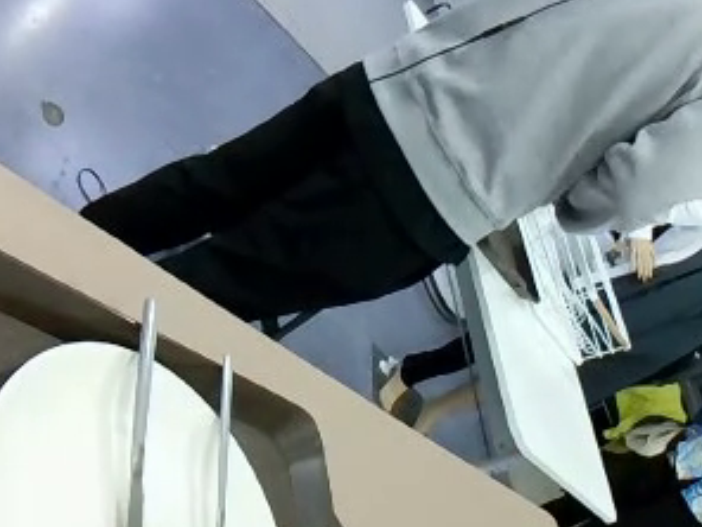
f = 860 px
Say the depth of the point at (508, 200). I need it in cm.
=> Estimated at 114.7 cm.
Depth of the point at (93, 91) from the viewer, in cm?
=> Roughly 208.7 cm from the viewpoint.
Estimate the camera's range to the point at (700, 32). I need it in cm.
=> Close to 98.1 cm.
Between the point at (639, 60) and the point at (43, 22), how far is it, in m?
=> Approximately 1.539 m.
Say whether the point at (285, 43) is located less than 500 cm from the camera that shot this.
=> Yes
